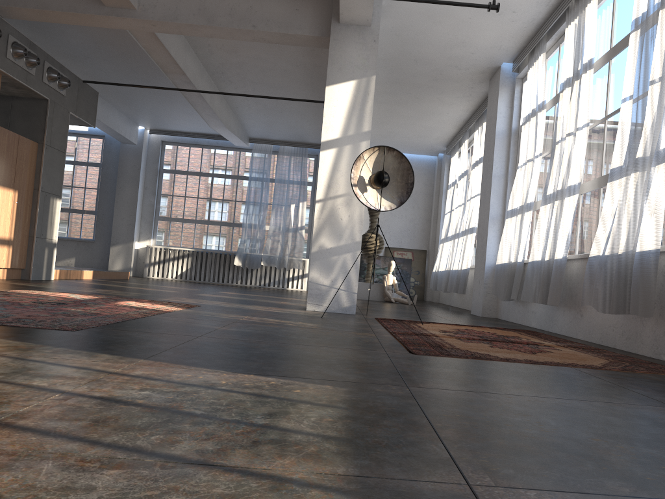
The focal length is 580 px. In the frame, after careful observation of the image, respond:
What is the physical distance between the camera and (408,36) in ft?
27.2

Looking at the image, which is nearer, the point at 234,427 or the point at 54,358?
the point at 234,427

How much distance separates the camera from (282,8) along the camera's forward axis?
708cm

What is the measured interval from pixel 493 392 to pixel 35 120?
8662 mm

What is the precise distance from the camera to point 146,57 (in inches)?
395

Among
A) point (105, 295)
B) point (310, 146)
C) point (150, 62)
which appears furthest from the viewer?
point (310, 146)

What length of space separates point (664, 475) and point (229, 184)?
49.7 ft

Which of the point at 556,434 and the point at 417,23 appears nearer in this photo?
the point at 556,434

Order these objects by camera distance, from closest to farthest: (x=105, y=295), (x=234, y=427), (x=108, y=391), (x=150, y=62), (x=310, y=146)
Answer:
(x=234, y=427) → (x=108, y=391) → (x=105, y=295) → (x=150, y=62) → (x=310, y=146)

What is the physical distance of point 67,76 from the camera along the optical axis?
359 inches

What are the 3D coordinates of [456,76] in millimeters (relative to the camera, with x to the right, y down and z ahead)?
(1680, -3128, 9690)

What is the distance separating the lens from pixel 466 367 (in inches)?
119

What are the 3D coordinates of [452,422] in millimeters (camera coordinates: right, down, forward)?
(292, 491, 1758)

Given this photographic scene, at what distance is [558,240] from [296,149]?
34.7 feet

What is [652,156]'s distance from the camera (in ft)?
15.2

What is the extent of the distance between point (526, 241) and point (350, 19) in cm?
352

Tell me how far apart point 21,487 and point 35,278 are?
8767 mm

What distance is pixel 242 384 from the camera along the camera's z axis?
2.07m

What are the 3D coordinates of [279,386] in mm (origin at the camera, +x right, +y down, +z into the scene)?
(-280, 452, 2085)

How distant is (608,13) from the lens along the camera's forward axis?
609 cm

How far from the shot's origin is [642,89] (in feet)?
16.2

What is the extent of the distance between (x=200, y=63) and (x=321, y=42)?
3.67 meters

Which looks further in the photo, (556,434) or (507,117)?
(507,117)
